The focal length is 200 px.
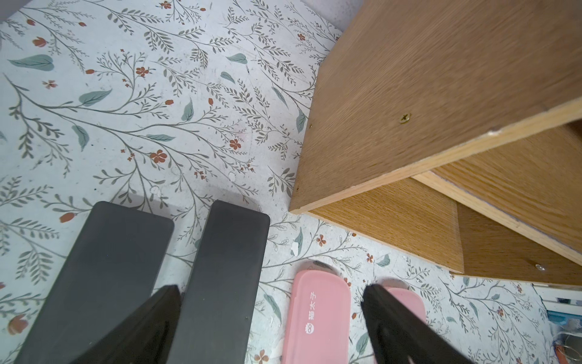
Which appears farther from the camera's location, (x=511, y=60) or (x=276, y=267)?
(x=276, y=267)

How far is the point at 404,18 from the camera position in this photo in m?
0.170

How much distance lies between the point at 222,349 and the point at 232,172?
165mm

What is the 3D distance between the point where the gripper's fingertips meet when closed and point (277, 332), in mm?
168

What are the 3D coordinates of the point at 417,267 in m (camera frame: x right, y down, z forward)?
(0.219, 0.127, 0.316)

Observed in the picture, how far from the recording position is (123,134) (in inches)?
8.70

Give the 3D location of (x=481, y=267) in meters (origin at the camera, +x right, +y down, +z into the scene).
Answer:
(0.310, 0.123, 0.308)

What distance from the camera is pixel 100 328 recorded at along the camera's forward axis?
0.511 feet

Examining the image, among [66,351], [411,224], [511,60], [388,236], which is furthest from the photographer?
[411,224]

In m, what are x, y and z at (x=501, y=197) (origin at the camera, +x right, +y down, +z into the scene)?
(0.150, 0.010, 0.135)

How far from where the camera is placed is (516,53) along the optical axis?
8.7cm

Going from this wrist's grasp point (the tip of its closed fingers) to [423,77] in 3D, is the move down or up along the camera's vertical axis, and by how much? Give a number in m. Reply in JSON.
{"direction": "up", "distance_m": 0.112}

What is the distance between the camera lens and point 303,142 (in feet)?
0.989

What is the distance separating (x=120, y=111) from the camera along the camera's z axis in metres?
0.226

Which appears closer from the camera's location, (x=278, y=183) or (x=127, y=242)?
(x=127, y=242)

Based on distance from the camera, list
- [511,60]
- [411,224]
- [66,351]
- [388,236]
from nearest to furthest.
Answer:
1. [511,60]
2. [66,351]
3. [388,236]
4. [411,224]

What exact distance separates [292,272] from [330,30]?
42.0 centimetres

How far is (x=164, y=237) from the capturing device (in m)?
0.187

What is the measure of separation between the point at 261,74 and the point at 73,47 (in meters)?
0.219

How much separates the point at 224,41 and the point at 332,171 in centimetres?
25.0

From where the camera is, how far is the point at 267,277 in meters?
0.236

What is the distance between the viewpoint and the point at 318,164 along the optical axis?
0.758 ft

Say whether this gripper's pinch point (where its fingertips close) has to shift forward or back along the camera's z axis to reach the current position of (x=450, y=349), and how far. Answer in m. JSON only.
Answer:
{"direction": "back", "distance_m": 0.037}

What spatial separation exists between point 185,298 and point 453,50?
10.04 inches

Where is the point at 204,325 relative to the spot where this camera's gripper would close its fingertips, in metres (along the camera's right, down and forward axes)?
(-0.064, 0.069, 0.084)

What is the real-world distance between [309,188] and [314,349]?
0.164 meters
